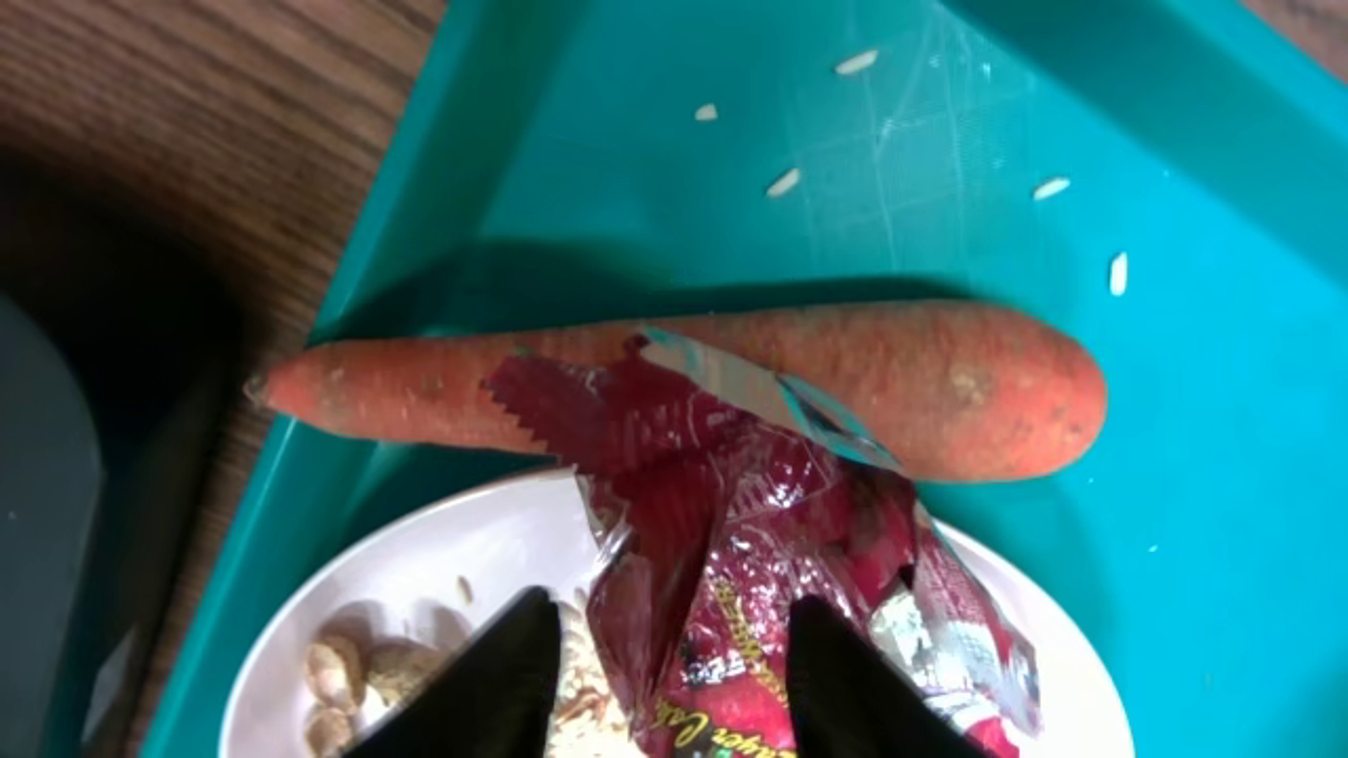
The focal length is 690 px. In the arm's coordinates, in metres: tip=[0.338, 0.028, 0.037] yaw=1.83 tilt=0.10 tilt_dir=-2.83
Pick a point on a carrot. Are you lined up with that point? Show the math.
Carrot: pixel (972, 386)
Spot straight below the gripper: (669, 623)
Gap right in the image ≈ 0.042 m
Gap up in the image ≈ 0.030 m
Image right, in the arm's axes = (cos(yaw), sin(yaw)) = (cos(1.83), sin(1.83)) = (-0.256, 0.967)
Image up, in the arm's axes = (-sin(yaw), cos(yaw)) = (-0.967, -0.256)
Move = gap right · image right + gap up · image up = 0.042 · (-0.256, 0.967) + 0.030 · (-0.967, -0.256) = (-0.040, 0.033) m
Target = tip + move = (0.338, 0.028) + (-0.040, 0.033) = (0.298, 0.061) m
Distance to move = √((-0.040)² + 0.033²) = 0.052 m
Lined up (within 0.02 m)? 0.052 ≥ 0.02, so no
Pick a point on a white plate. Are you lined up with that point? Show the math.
White plate: pixel (502, 535)
Spot straight below the gripper: (669, 623)
Gap right in the image ≈ -0.032 m
Gap up in the image ≈ -0.007 m (as if seen from straight overhead; perspective puts the point's pixel above the landing spot)
Image right, in the arm's axes = (cos(yaw), sin(yaw)) = (cos(1.83), sin(1.83)) = (-0.256, 0.967)
Image up, in the arm's axes = (-sin(yaw), cos(yaw)) = (-0.967, -0.256)
Move = gap right · image right + gap up · image up = -0.032 · (-0.256, 0.967) + (-0.007) · (-0.967, -0.256) = (0.015, -0.029) m
Target = tip + move = (0.338, 0.028) + (0.015, -0.029) = (0.353, -0.001) m
Distance to move = √(0.015² + (-0.029)²) = 0.033 m
Lined up (within 0.02 m)? 0.033 ≥ 0.02, so no
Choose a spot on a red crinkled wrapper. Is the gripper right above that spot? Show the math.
Red crinkled wrapper: pixel (755, 523)
Spot straight below the gripper: (669, 623)
Gap right in the image ≈ 0.010 m
Gap up in the image ≈ 0.020 m
Image right, in the arm's axes = (cos(yaw), sin(yaw)) = (cos(1.83), sin(1.83)) = (-0.256, 0.967)
Image up, in the arm's axes = (-sin(yaw), cos(yaw)) = (-0.967, -0.256)
Move = gap right · image right + gap up · image up = 0.010 · (-0.256, 0.967) + 0.020 · (-0.967, -0.256) = (-0.022, 0.005) m
Target = tip + move = (0.338, 0.028) + (-0.022, 0.005) = (0.316, 0.033) m
Distance to move = √((-0.022)² + 0.005²) = 0.023 m
Lined up (within 0.02 m)? 0.023 ≥ 0.02, so no
